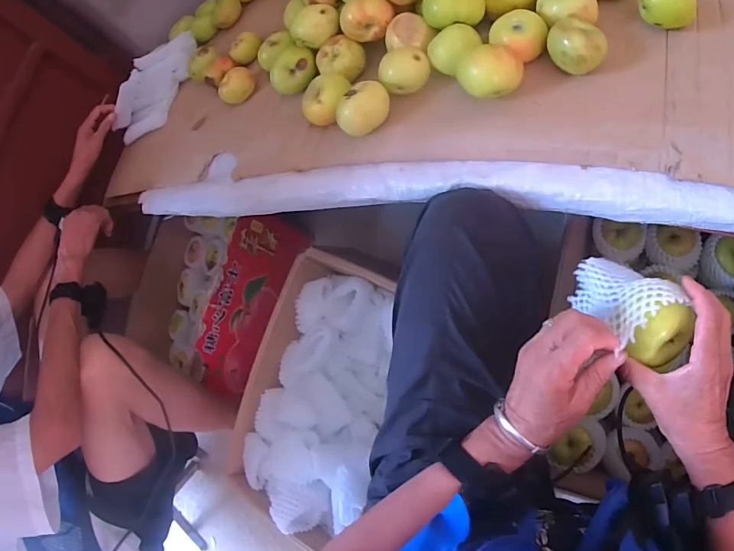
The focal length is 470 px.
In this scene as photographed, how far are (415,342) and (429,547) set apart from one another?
18.4 cm

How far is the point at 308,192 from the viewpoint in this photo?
552 millimetres

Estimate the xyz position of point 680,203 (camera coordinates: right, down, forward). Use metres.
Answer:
(0.270, -0.075, 0.350)

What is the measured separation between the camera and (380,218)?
1018 mm

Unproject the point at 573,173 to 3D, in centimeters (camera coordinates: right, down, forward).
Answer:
(18.5, -10.0, 40.3)

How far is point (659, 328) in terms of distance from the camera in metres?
0.299

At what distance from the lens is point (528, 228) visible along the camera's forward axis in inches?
17.35

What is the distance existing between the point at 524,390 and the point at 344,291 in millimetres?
408

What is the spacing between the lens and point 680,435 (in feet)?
0.926

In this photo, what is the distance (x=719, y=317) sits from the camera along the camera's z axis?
11.07 inches

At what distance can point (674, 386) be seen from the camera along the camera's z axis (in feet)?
0.948

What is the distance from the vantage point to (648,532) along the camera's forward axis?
0.928ft

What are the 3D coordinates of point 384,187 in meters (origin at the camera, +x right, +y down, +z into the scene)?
(0.015, -0.093, 0.500)

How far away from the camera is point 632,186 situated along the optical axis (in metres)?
0.374
